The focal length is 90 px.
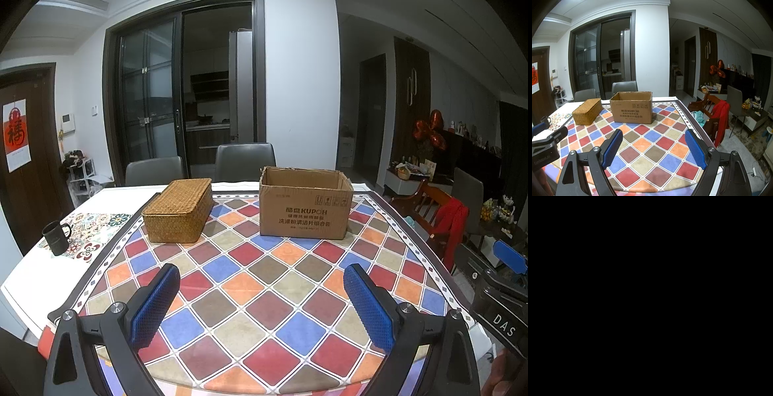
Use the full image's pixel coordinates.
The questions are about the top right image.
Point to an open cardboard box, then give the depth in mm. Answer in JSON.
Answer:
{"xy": [632, 108], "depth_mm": 491}

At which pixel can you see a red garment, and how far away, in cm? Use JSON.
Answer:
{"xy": [718, 114], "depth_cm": 64.4}

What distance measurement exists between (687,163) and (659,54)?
1.574 metres

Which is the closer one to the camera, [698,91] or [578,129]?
[578,129]

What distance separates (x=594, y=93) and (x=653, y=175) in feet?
3.612

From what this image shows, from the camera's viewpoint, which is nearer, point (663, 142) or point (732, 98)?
point (663, 142)

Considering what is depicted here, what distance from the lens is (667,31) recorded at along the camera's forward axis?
1261mm

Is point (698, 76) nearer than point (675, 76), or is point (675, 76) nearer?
point (698, 76)

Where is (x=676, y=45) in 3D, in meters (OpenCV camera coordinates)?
(1.034, -2.675, 3.572)

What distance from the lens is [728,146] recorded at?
1.018 m

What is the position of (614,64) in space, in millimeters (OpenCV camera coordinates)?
(-1687, -1697, 3468)

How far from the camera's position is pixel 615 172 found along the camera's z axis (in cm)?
24.7

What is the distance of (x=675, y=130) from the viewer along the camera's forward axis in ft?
1.572

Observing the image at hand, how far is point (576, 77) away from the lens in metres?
1.518

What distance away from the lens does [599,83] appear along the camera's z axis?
1.622 meters

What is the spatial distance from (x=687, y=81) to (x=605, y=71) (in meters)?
3.484

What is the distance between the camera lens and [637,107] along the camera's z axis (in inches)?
19.12

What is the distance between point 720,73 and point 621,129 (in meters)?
2.771

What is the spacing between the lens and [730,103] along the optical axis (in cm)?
115.4
